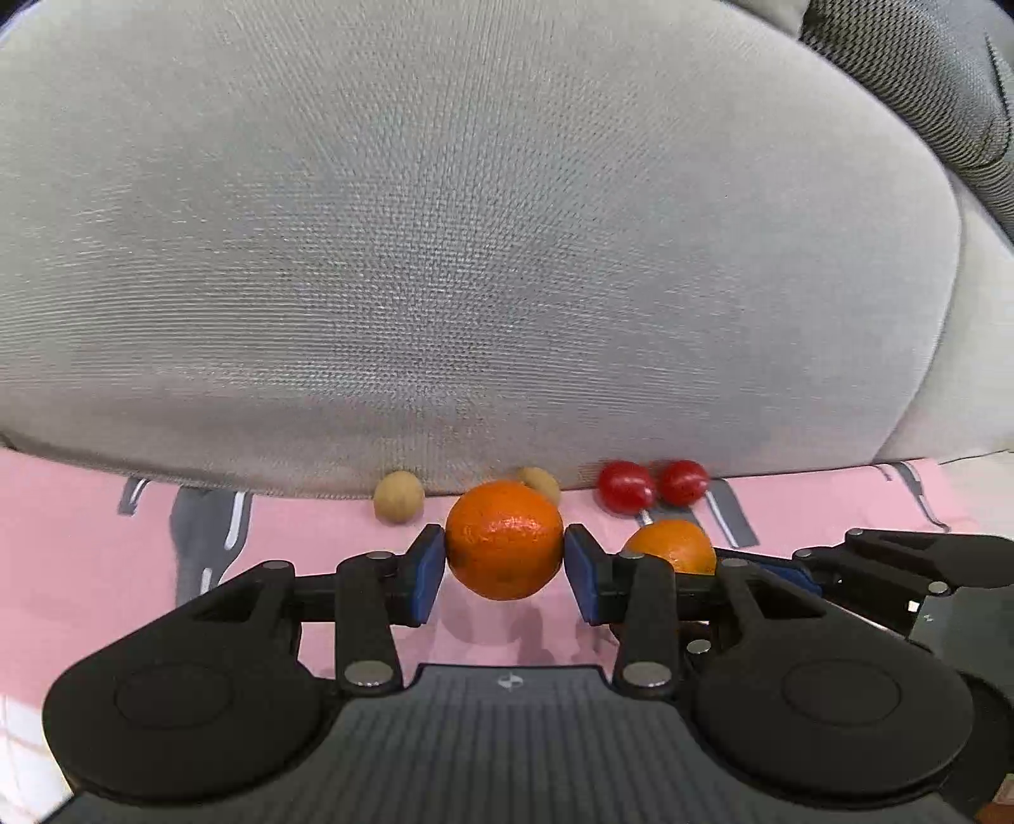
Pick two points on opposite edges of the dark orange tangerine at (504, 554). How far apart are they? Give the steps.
Physical span ≈ 3.9 cm
Edges: (504, 480), (504, 599)
Span in pixels = 599 - 480 = 119 px
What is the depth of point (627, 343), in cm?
22.0
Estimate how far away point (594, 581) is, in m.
0.104
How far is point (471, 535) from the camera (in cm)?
14.3
